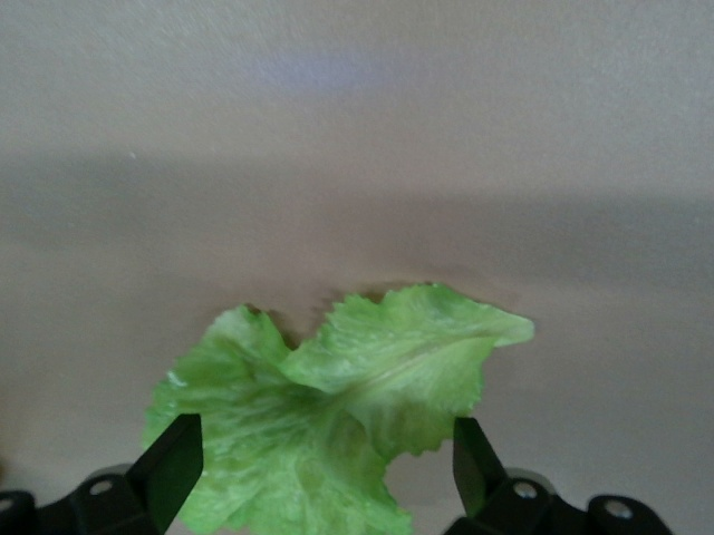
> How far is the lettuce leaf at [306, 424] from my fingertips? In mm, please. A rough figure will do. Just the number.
14
